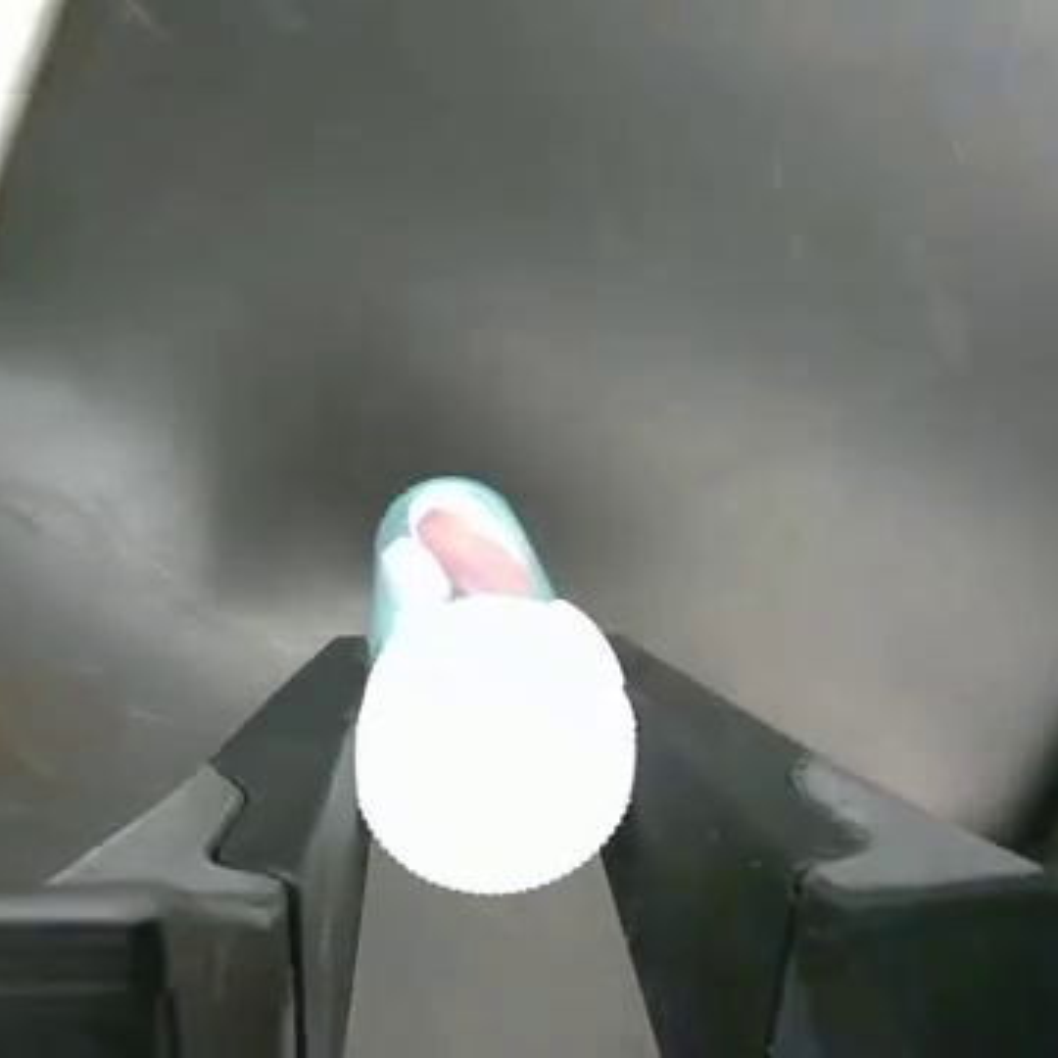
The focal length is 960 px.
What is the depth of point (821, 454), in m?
0.23
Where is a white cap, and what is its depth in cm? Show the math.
Location: (498, 724)
Edges: (495, 598), (495, 891)
Span in the image = 891 - 598 = 293 px
Physical span ≈ 2.6 cm
Distance = focal length · physical span / span in the image = 960 · 2.6 / 293 = 8.5 cm
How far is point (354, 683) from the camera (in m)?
0.09
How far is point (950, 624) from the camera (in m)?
0.23
